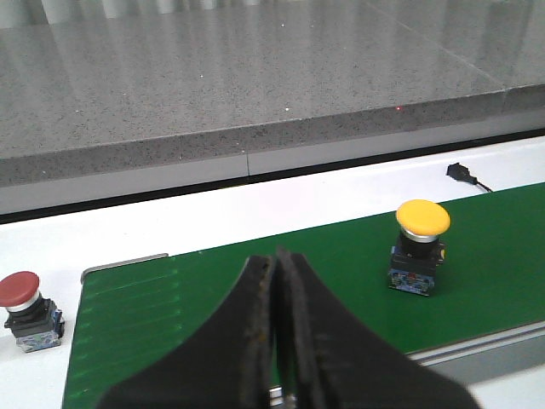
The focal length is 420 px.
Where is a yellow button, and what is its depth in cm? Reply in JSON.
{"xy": [421, 216], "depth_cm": 31.6}
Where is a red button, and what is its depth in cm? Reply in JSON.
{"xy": [20, 285], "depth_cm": 37.5}
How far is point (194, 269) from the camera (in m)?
0.384
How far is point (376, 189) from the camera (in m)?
0.579
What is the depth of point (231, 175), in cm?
60.4
